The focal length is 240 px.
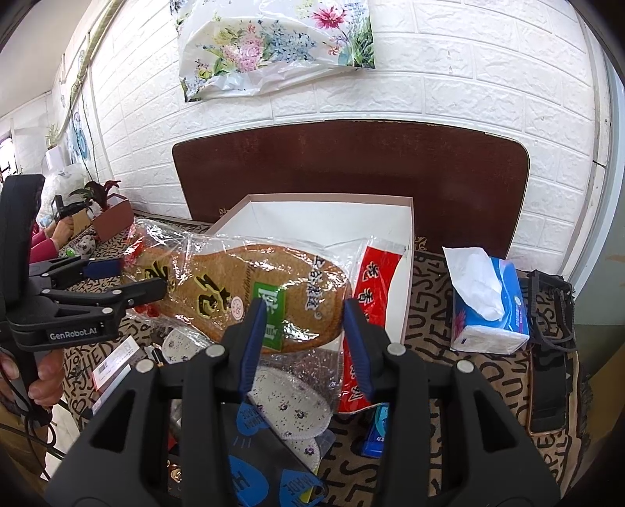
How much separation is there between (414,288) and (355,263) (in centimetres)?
26.2

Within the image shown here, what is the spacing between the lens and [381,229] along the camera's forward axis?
1.270 feet

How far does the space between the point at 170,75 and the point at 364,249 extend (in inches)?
28.40

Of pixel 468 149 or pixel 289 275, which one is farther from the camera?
pixel 468 149

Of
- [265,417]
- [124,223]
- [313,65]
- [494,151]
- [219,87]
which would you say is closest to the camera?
[265,417]

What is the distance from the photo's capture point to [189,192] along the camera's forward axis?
675 mm

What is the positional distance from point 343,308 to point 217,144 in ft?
1.774

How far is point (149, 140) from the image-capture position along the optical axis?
2.150 feet

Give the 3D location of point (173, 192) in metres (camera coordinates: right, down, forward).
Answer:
(-0.452, -0.182, 0.740)

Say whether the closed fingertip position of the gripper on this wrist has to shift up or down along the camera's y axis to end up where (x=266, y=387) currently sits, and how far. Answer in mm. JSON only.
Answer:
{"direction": "down", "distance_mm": 111}

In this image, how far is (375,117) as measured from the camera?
0.370m

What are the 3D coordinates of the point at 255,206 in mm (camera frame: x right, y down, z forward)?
(-94, -75, 462)

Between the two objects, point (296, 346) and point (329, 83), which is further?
point (329, 83)

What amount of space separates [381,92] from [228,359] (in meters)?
0.433

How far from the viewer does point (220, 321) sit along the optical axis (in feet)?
0.531

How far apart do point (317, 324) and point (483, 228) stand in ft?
1.250

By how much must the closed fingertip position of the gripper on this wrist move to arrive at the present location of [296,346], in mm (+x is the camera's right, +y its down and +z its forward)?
(-5, 24, 3)

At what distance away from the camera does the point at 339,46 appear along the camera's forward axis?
0.884 ft

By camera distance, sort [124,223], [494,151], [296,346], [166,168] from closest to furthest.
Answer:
[296,346], [494,151], [166,168], [124,223]

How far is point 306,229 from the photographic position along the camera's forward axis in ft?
1.476

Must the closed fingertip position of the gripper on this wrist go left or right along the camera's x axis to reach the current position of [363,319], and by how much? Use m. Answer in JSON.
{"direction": "right", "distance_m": 0.025}

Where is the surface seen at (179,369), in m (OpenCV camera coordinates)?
(-0.044, 0.045, 0.069)

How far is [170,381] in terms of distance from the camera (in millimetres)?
63

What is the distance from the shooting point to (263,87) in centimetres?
38.9

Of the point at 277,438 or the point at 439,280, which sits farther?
the point at 439,280

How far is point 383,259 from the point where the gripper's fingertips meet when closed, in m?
0.054

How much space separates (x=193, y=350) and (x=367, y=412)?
0.713ft
